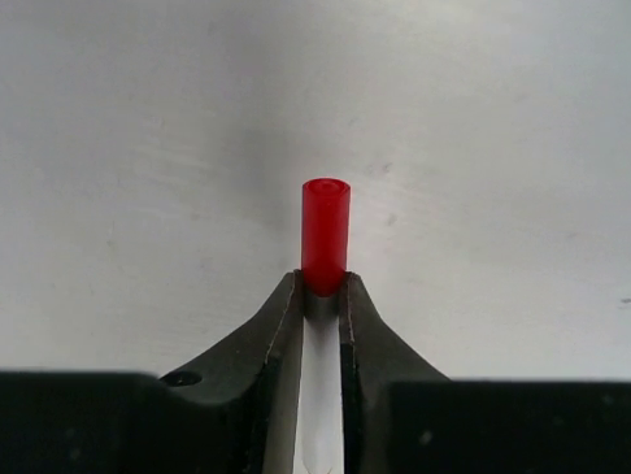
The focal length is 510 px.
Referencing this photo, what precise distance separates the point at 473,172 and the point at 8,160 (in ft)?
0.56

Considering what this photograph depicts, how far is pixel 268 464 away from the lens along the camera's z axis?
0.07m

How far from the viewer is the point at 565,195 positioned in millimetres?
211

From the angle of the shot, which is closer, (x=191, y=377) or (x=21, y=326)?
(x=191, y=377)

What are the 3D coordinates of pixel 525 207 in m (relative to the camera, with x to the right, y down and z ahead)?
(0.089, -0.013, 0.211)

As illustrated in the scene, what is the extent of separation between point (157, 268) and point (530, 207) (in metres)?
0.16

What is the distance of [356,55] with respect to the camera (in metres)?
0.18

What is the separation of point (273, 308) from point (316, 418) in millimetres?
70

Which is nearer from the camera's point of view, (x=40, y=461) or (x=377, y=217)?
(x=40, y=461)

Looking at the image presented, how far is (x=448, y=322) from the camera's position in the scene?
0.763 feet

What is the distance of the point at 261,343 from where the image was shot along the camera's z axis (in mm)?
93

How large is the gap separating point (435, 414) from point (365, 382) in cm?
4.1

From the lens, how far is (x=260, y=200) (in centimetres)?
19.8

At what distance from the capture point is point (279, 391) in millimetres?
84

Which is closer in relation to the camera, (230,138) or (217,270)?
(230,138)

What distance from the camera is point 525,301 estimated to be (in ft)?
0.76

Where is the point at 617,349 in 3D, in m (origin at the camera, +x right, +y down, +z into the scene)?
(0.155, 0.058, 0.252)

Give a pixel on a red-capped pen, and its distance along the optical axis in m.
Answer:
(325, 231), 0.134 m
